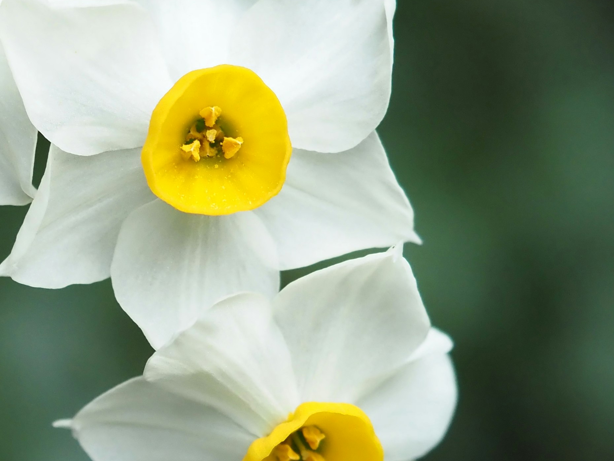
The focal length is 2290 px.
Estimate, in the real 3D scene, the distance from the white narcissus flower near x=203, y=129 to the narcissus flower cluster near x=132, y=183. Answer in centimeters.
The real-world distance between the white narcissus flower near x=203, y=129 and the narcissus flower cluster near x=132, y=183 is approximately 0.8 cm.
